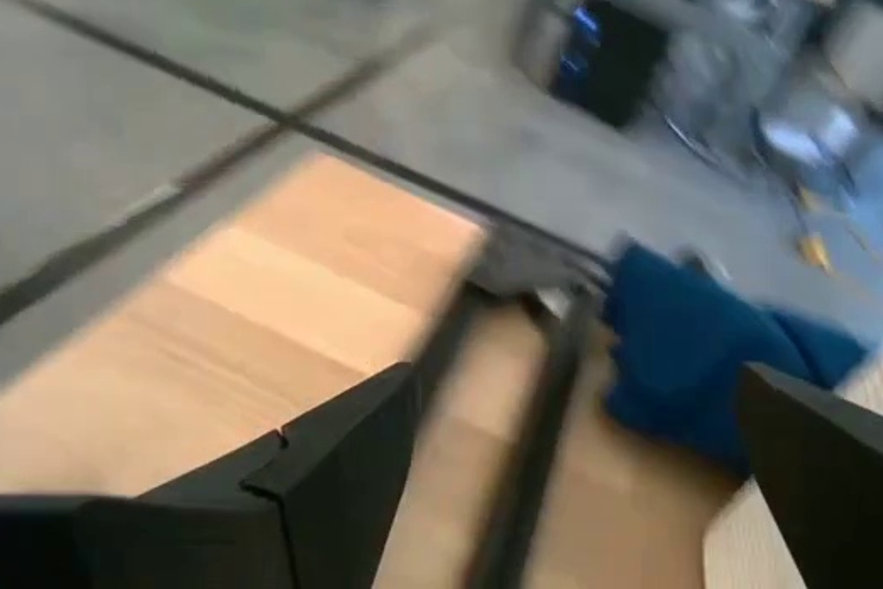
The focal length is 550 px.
> you need to point at the black frame rail @ column 531, row 422 - up or down in your camera picture?
A. down
B. up
A
> Sideways move to line up with the blue cloth @ column 709, row 352, please.
A. 78 mm left
B. 78 mm right
B
> Robot self-check: advance 50 mm in gripper direction; still short of the blue cloth @ column 709, row 352?
A. Yes
B. No
A
> Going 60 mm along the direction the fingers point: short of the black frame rail @ column 531, row 422 still?
A. No
B. Yes
B
